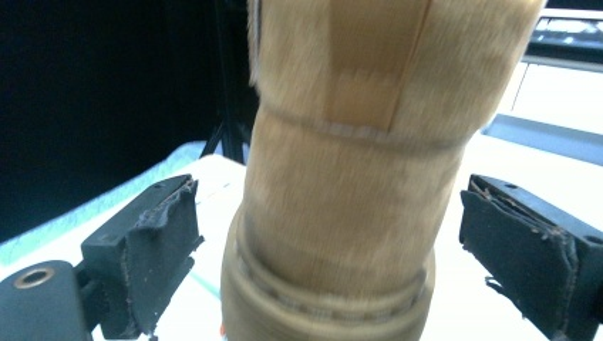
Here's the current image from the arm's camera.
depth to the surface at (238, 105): 57.6 inches
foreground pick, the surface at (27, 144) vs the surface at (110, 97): The surface at (27, 144)
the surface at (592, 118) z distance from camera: 52.2 inches
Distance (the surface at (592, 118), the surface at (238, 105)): 61.6 inches
